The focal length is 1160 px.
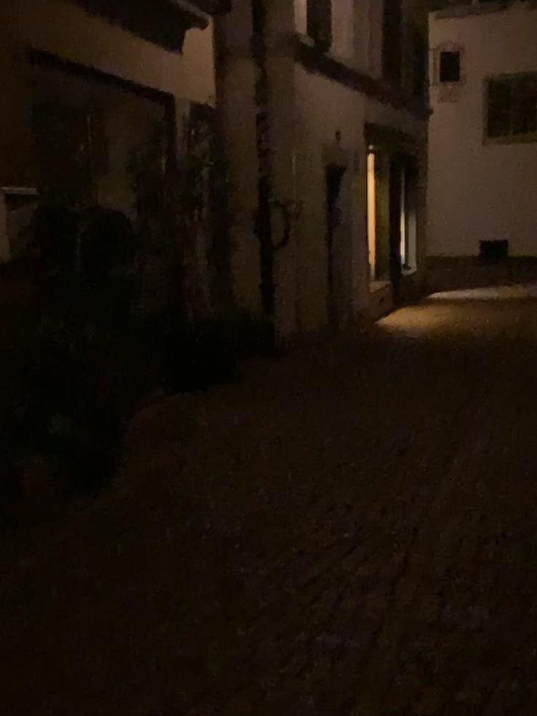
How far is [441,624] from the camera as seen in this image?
4041mm

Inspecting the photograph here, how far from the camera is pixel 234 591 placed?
175 inches

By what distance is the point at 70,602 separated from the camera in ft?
14.2

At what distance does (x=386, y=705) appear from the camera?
3371 mm

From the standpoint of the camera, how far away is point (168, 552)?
492 cm

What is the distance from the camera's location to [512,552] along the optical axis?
4824 millimetres

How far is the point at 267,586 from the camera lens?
177 inches
